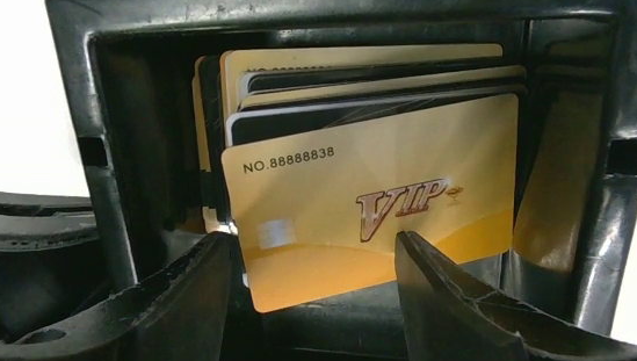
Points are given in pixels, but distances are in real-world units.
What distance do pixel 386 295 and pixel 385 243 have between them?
0.218 feet

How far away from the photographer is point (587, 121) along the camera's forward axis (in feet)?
0.345

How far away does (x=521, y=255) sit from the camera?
152 mm

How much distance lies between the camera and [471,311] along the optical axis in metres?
0.086

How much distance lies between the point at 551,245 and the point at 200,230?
10.0 centimetres

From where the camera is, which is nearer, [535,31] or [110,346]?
[110,346]

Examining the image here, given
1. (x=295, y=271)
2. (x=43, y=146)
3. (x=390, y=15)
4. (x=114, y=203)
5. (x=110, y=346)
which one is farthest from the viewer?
(x=43, y=146)

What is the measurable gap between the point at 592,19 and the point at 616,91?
0.048ft

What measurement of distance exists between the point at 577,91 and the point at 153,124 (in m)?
0.101

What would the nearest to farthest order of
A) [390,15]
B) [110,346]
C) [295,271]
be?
[110,346] < [390,15] < [295,271]

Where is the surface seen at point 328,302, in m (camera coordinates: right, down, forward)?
(0.004, 0.051, 0.212)

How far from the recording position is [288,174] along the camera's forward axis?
0.131 metres

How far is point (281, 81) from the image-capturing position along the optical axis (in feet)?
0.438

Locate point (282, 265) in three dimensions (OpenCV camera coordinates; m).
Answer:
(-0.010, 0.024, 0.140)

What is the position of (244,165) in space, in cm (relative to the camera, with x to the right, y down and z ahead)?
(-1.9, -0.4, 12.8)

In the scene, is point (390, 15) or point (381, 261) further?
point (381, 261)

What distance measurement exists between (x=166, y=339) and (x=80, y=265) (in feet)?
0.197

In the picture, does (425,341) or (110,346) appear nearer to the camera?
(110,346)

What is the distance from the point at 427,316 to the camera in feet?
0.353

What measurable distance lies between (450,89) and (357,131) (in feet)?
0.092

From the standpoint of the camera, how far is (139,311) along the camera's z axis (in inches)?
3.41

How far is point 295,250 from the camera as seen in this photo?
139 millimetres

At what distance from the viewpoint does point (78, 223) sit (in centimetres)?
14.0
